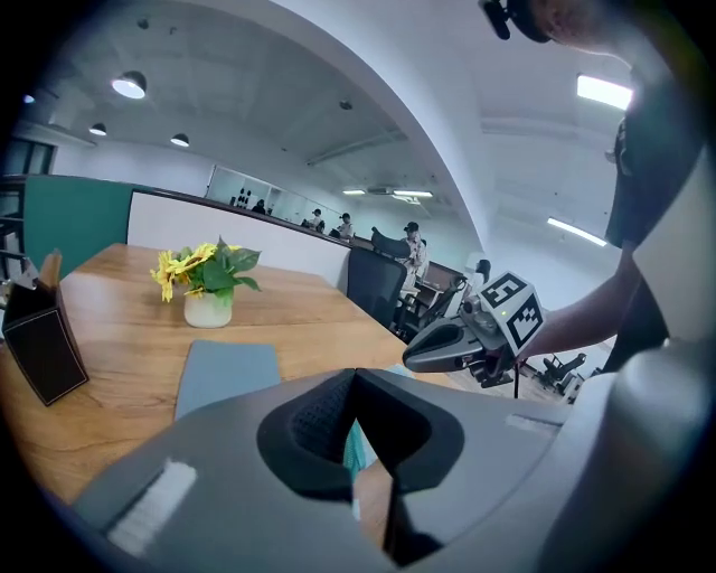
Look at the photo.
Given the point at (320, 265) and the point at (487, 356), return the one farther from the camera.
Answer:
the point at (320, 265)
Measure how far the point at (320, 265) and the point at (454, 177) are from each other. A rough figure will do.
Answer:
approx. 1997 millimeters
Tell me the distance between the camera and the point at (454, 177). A rough figure will do.
Answer:
approx. 1699 millimeters
So how far away from us is the point at (469, 249) in this picture? A rough figure will do.
Answer:
approx. 3689 millimeters
Estimate the camera's range to the point at (220, 214). A rough figure will do.
Answer:
approx. 544 millimeters
